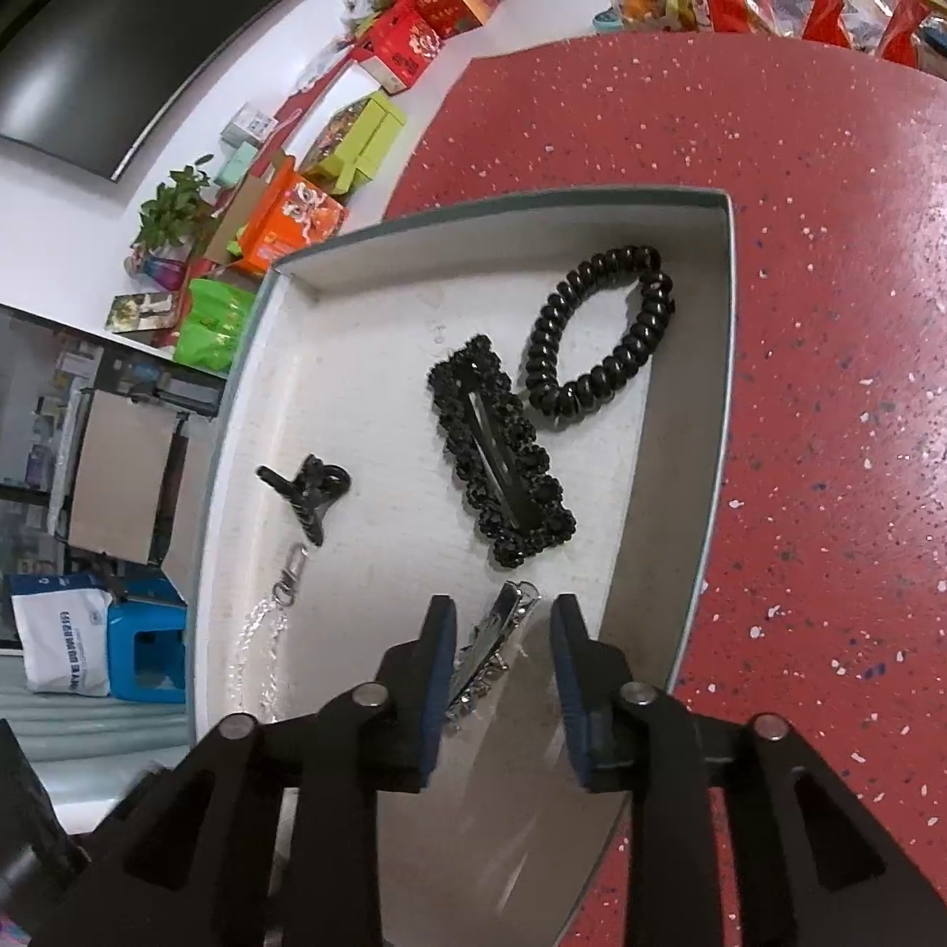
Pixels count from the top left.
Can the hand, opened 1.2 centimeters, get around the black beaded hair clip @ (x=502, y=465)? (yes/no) no
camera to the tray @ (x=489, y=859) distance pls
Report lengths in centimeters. The depth is 12.9 centimeters.
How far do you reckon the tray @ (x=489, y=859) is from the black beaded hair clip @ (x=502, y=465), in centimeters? About 14.7 centimeters.
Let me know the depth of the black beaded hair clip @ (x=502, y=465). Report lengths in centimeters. Around 13.7 centimeters.
